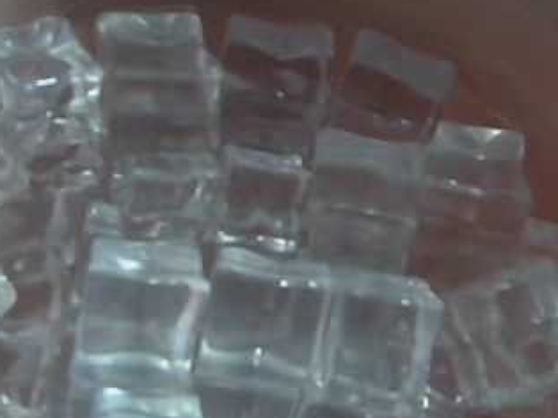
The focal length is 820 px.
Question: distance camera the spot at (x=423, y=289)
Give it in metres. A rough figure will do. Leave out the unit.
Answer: 0.17

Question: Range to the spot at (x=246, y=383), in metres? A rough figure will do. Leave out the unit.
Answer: 0.16

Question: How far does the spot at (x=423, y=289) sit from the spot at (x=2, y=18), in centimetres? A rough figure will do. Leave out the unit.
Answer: 10

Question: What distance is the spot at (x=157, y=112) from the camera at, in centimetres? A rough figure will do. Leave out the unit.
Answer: 16

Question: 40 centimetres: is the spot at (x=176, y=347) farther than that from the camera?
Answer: no

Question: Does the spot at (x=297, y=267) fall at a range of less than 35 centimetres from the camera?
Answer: yes

